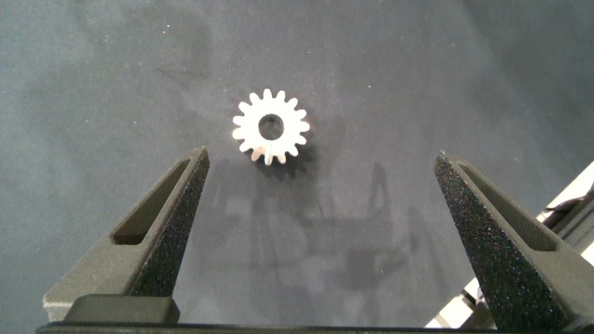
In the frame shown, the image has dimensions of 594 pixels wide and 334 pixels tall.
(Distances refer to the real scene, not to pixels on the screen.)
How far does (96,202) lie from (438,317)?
242mm

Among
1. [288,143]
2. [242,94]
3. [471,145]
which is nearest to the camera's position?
[288,143]

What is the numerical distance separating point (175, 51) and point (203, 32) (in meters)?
0.020

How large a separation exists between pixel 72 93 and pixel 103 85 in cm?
1.7

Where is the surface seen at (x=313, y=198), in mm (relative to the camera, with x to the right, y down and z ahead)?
(11, 21, 198)

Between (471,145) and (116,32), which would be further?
(471,145)

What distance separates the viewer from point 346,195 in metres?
0.202

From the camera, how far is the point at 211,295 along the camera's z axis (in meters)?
0.191

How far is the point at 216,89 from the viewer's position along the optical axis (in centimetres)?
18.6

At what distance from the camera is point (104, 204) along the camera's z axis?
17.9 cm

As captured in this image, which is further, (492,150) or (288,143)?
(492,150)

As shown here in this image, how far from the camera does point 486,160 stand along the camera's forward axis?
21.7 cm

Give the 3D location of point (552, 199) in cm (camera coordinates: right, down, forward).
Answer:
(19.4, 2.5, 22.6)

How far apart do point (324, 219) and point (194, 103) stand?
11.1 centimetres

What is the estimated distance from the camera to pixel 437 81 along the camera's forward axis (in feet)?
0.687

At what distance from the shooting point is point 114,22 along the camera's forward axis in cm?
17.6

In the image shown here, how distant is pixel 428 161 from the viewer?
8.28 inches

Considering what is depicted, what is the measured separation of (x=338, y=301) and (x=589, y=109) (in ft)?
0.781

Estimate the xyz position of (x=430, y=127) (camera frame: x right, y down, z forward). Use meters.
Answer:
(0.093, -0.027, 0.210)

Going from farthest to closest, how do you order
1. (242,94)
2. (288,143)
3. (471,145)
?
(471,145)
(242,94)
(288,143)

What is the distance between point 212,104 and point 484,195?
15.2 cm

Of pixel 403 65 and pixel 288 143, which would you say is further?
pixel 403 65

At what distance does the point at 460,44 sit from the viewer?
0.211m
